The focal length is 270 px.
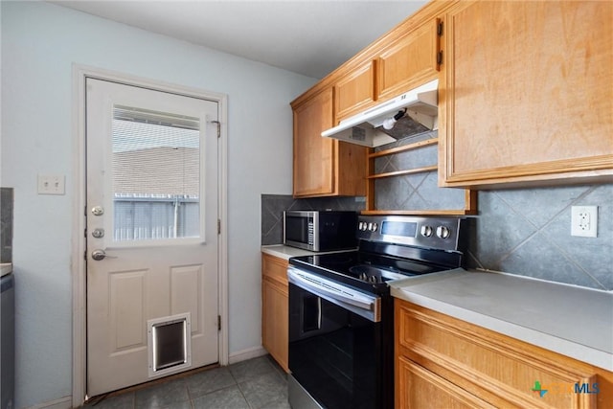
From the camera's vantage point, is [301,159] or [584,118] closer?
[584,118]

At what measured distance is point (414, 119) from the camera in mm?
1405

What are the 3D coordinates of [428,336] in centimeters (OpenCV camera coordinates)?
(44, 47, 98)

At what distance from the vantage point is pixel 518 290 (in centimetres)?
105

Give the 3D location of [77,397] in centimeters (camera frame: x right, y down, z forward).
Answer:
(-136, 115, 163)

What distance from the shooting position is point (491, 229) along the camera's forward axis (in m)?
1.36

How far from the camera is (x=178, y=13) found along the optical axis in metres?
1.70

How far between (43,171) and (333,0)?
76.5 inches

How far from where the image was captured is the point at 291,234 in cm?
224

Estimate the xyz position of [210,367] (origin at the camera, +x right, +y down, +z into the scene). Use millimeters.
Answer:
(-710, 1201, 2027)

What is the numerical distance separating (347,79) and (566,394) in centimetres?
172

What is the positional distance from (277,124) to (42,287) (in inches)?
74.3

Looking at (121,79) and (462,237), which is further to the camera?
(121,79)

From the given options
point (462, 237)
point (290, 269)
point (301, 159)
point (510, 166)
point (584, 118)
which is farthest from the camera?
point (301, 159)

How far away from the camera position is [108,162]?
1.75m

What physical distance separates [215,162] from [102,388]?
1.62 metres

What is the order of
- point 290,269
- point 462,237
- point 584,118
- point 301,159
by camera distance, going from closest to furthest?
point 584,118 → point 462,237 → point 290,269 → point 301,159

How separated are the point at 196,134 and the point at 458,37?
1.70 metres

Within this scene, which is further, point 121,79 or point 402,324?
point 121,79

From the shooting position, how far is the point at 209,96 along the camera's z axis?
206 centimetres

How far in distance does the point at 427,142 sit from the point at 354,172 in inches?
21.4

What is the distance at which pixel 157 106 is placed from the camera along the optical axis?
1.89 m

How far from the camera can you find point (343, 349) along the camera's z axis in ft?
4.09
